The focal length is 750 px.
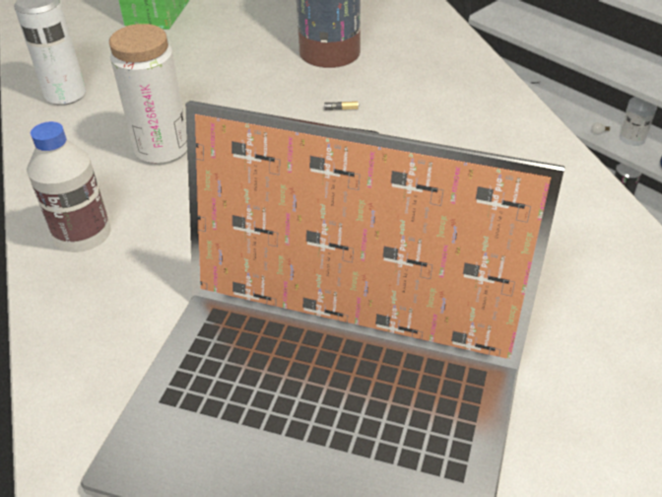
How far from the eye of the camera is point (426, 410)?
0.63 m

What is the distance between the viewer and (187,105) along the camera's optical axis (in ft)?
2.10

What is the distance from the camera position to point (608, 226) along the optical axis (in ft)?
2.65

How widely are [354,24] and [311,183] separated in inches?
18.26

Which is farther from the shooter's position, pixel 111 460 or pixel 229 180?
pixel 229 180

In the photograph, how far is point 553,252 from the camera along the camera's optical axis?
77.9cm

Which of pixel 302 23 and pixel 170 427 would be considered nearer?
pixel 170 427

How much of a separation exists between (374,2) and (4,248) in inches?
51.12

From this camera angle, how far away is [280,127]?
62.2 centimetres

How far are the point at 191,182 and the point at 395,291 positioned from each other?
0.674 ft

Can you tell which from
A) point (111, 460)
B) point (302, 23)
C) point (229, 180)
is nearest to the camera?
point (111, 460)

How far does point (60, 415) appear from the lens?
25.69 inches

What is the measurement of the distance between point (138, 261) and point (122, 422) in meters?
0.20

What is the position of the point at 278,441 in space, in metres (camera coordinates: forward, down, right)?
(0.614, 0.157, -0.043)

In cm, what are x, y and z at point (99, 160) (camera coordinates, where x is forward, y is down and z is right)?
(91.0, -10.5, -27.7)

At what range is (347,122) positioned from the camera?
95.6 centimetres

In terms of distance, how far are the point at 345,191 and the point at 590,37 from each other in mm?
1575

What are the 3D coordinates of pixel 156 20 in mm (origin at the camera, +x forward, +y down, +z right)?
(1130, -340, -260)

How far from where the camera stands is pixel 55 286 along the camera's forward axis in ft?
2.50

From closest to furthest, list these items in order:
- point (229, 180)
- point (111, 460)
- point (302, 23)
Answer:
point (111, 460) < point (229, 180) < point (302, 23)

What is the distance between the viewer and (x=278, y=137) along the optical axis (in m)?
0.63

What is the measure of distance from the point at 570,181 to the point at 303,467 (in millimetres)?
473
